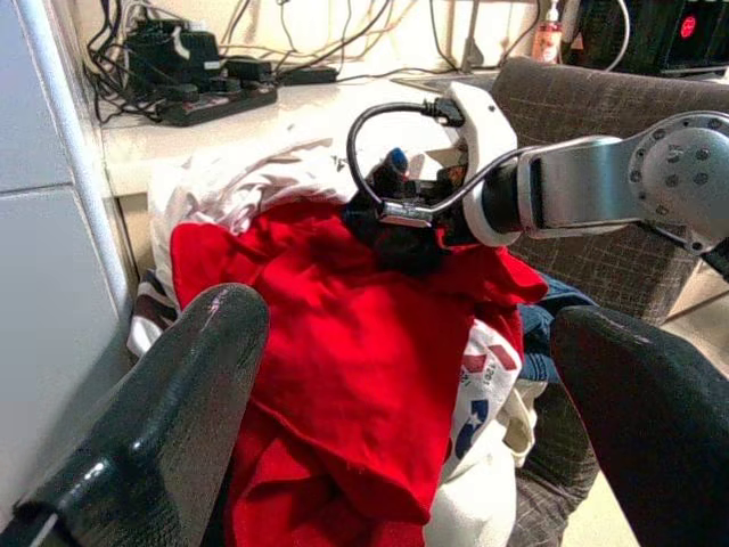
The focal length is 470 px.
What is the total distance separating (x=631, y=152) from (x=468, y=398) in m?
0.17

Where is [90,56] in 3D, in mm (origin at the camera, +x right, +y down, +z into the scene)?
(-429, -335, 709)

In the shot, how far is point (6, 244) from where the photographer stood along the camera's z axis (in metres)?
0.29

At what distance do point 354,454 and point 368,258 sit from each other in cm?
14.8

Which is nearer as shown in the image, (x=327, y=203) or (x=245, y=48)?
(x=327, y=203)

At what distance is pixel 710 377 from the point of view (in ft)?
0.22

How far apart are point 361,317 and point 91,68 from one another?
0.70 meters

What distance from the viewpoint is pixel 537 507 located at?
556 mm

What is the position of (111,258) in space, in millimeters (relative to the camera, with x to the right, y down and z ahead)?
(-186, -11, 333)

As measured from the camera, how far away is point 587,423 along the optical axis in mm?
90

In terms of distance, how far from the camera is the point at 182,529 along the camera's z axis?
0.213ft

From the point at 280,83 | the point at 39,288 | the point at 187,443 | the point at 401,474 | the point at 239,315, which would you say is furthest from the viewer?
the point at 280,83

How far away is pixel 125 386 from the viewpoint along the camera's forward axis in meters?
0.06

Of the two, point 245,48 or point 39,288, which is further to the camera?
point 245,48

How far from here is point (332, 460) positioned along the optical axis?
0.856ft

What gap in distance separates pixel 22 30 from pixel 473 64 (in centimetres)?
103.6

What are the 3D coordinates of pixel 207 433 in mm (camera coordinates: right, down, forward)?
(-25, 24, 70)

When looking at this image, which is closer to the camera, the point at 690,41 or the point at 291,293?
the point at 291,293

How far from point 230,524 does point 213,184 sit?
24.9 centimetres

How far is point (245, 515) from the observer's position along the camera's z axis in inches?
10.04

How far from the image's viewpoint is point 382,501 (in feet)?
0.85

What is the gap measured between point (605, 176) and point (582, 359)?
0.20 meters

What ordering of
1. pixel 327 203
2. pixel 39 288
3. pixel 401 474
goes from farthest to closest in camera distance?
pixel 327 203, pixel 39 288, pixel 401 474
